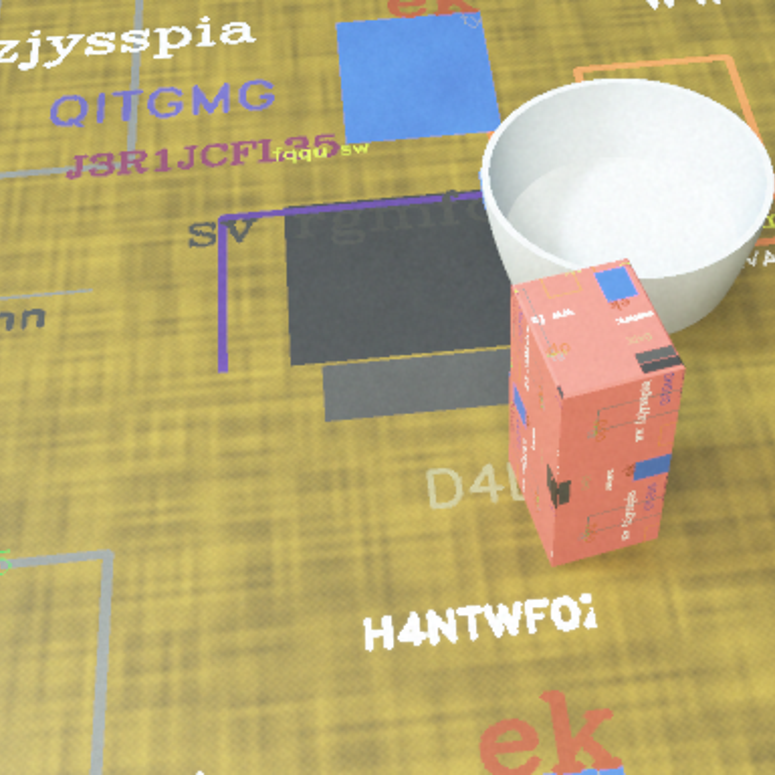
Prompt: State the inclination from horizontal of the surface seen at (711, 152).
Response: 79°

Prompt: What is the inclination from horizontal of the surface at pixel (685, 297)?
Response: 79°

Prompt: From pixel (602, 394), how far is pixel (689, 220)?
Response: 15.9 centimeters

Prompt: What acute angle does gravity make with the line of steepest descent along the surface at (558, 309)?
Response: 90°

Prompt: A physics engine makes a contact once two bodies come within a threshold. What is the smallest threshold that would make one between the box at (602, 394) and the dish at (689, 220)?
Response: 3.3 centimeters

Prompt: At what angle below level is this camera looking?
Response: 51°

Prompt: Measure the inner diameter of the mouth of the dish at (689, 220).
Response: 9.3 centimeters

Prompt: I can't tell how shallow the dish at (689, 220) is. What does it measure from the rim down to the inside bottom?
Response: 3.0 centimeters

